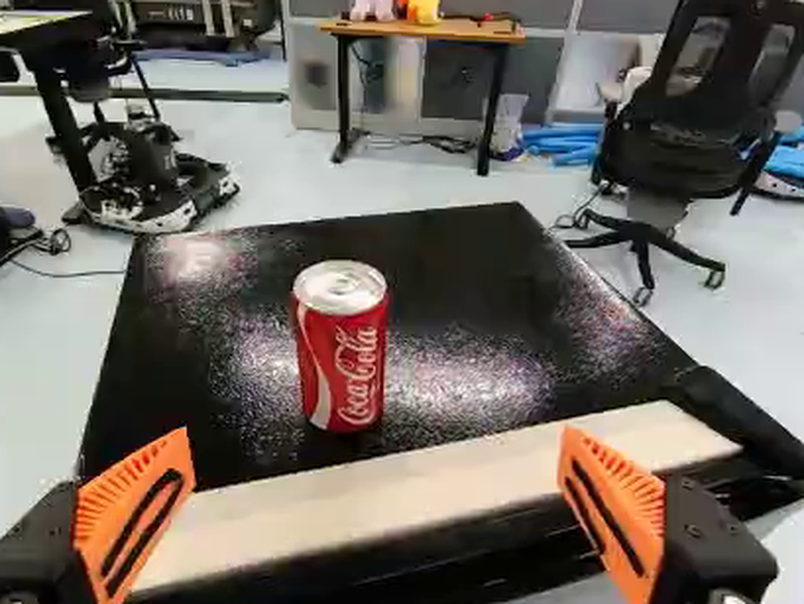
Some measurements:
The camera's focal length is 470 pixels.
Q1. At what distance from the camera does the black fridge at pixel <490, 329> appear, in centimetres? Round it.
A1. 41

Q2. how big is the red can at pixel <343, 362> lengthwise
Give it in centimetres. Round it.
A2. 11

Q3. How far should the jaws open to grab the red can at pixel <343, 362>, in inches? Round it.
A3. 2

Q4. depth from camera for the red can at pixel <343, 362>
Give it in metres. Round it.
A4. 0.28

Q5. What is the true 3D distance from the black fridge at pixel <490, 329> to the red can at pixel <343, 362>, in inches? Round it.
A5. 7

